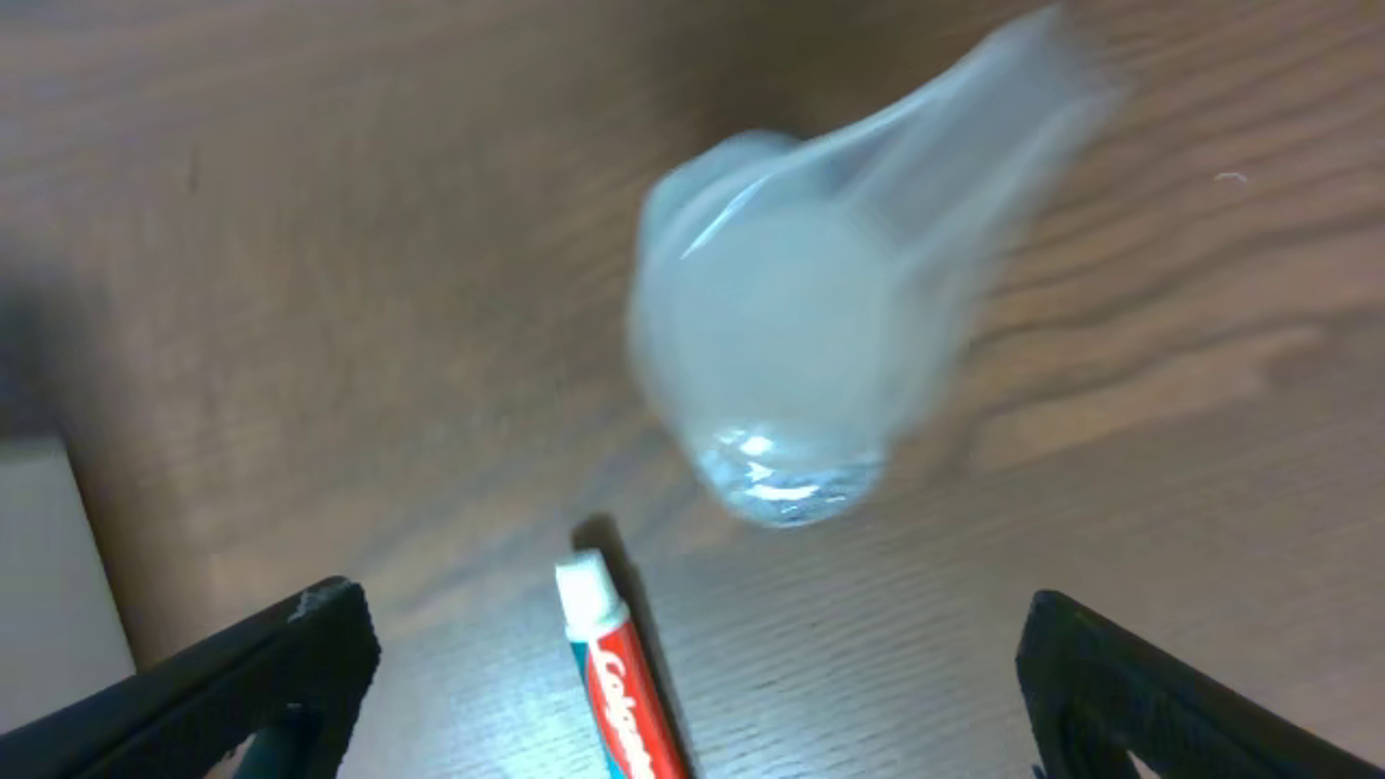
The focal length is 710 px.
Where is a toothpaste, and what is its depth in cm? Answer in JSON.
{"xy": [632, 725], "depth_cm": 22.9}
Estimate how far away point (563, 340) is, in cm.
24.5
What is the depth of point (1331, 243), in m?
0.227
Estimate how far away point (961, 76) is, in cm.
23.2
